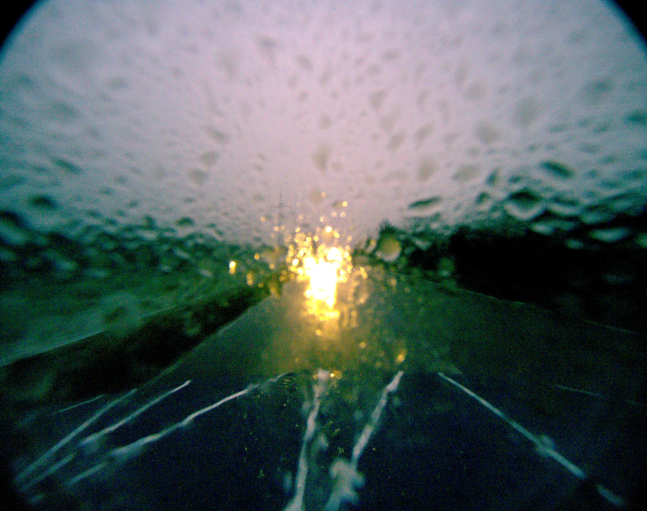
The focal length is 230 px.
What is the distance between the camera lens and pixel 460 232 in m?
18.9

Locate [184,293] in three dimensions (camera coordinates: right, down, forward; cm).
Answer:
(-1780, 445, 2885)

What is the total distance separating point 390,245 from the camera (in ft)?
132

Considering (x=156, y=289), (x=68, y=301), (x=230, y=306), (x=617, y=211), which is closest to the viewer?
(x=230, y=306)

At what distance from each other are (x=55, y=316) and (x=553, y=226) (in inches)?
1437

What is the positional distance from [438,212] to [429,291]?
24110 millimetres

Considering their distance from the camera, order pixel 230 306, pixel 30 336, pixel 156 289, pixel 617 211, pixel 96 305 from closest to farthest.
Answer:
pixel 230 306
pixel 617 211
pixel 30 336
pixel 96 305
pixel 156 289

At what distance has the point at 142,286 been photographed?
37914 mm

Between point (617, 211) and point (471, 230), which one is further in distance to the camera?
point (471, 230)

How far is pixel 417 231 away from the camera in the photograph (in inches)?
1240

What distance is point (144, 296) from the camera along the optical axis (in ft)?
88.7

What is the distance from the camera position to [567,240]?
11141mm

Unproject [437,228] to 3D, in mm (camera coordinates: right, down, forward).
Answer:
(14221, -3735, 28679)

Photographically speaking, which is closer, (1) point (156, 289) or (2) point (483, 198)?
(2) point (483, 198)

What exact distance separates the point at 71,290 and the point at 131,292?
15338mm

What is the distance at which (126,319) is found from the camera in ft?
55.9

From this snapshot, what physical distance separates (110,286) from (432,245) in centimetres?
5125

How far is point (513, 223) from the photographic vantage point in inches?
550

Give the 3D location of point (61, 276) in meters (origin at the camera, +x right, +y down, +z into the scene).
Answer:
(-79.08, 5.42, 68.17)

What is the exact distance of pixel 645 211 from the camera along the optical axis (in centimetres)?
839

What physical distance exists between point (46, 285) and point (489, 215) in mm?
74221

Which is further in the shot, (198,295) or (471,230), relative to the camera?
(198,295)

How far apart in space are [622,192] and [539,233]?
3277 mm
